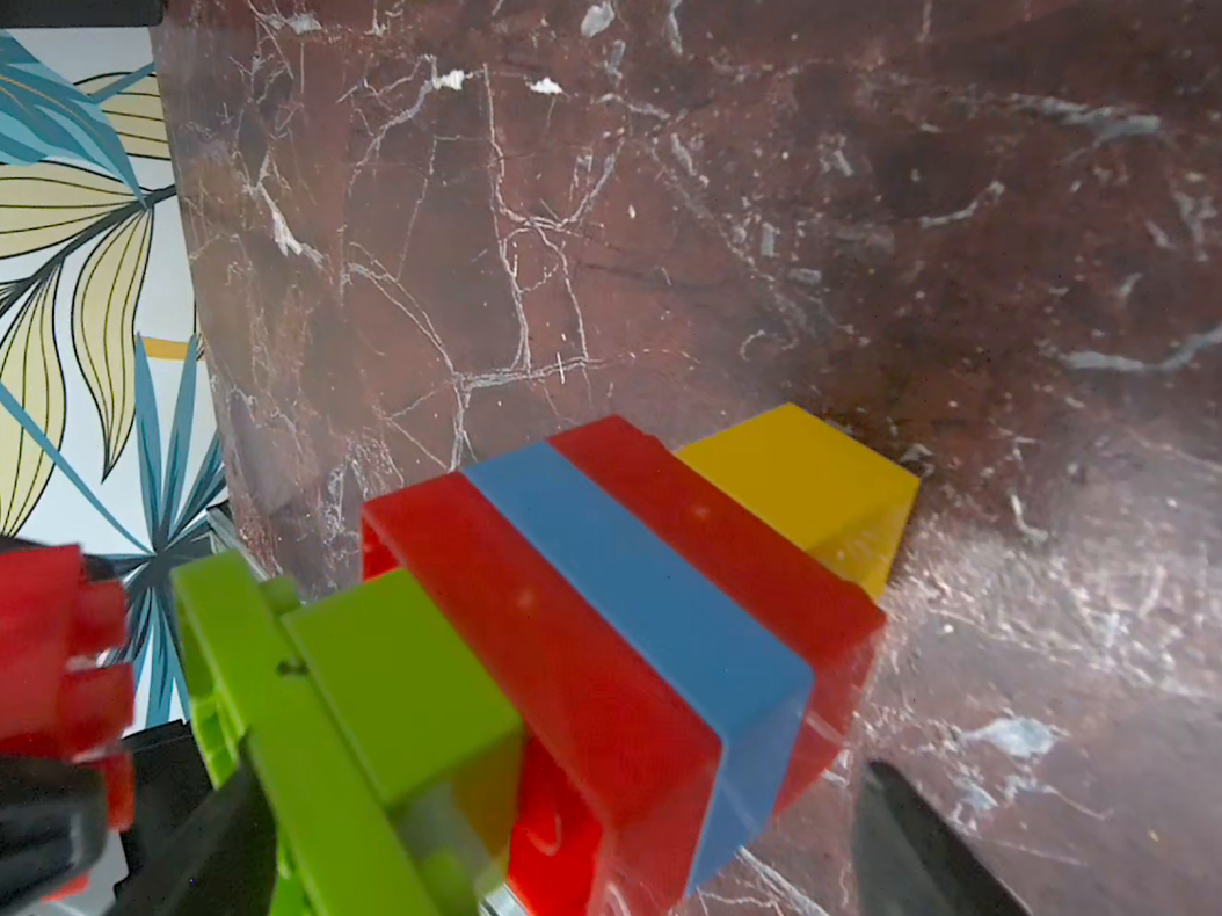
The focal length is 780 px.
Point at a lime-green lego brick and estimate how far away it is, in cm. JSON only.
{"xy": [428, 718], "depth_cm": 9.7}
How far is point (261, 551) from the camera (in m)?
0.60
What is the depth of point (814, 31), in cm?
15.8
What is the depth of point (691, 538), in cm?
13.0
